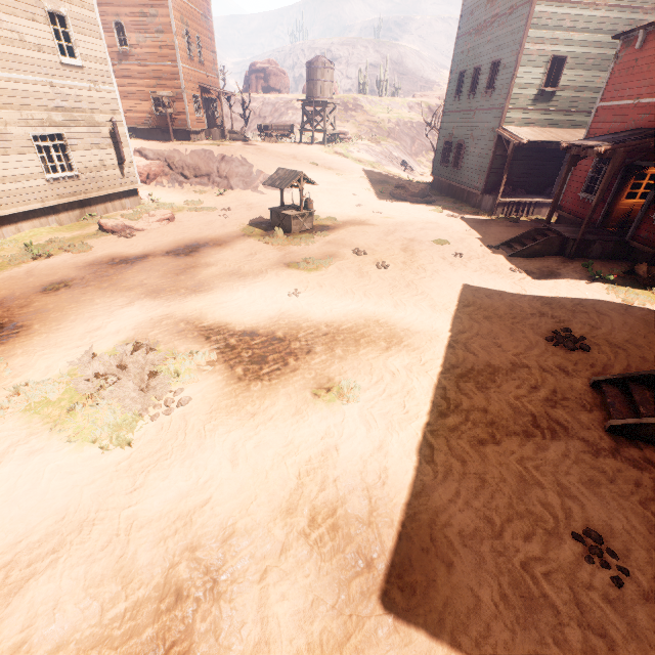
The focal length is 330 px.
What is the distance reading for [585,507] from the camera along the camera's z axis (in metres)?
4.05

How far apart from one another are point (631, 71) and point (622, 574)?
52.7 ft

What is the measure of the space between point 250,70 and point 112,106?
169 ft

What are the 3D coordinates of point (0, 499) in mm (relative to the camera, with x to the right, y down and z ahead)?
(-3929, 2072, 3936)

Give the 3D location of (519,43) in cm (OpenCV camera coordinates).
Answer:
(905, -1339, 1544)

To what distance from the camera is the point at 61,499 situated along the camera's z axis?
3967 millimetres

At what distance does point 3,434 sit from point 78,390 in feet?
3.46

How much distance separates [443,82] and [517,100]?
206ft

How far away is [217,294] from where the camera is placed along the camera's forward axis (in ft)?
28.2

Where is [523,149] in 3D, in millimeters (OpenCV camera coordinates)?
(10576, -9581, 17672)

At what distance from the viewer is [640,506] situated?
13.3 feet

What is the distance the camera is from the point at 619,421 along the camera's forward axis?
16.4 ft

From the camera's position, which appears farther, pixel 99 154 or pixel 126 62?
pixel 126 62

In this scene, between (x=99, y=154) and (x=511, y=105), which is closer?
(x=99, y=154)

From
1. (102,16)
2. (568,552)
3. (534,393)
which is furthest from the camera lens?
(102,16)

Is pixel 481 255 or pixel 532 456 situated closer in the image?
pixel 532 456

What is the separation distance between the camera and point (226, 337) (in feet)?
22.7

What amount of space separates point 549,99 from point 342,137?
2226 cm

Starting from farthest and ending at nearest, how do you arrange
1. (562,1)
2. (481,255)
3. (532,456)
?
(562,1) > (481,255) > (532,456)

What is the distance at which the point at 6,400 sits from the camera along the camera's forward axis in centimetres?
517

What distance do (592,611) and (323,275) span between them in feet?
27.5

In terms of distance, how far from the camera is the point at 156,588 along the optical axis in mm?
3244

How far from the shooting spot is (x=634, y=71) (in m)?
11.4
